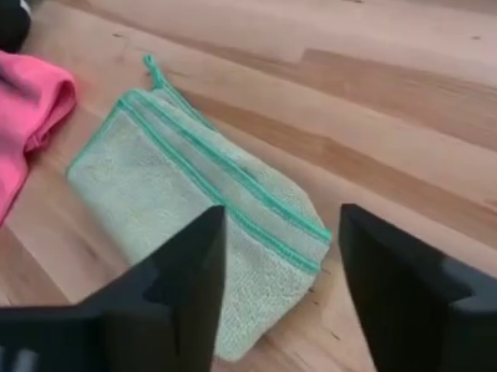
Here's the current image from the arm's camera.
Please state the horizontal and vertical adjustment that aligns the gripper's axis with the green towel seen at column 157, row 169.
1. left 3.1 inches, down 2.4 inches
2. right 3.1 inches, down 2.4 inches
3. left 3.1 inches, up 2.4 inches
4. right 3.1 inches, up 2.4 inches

1.

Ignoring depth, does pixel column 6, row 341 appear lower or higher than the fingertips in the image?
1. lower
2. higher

1.

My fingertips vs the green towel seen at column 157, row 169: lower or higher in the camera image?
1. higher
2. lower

2.

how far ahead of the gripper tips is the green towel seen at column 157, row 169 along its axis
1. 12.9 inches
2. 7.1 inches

2.

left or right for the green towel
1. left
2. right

1.

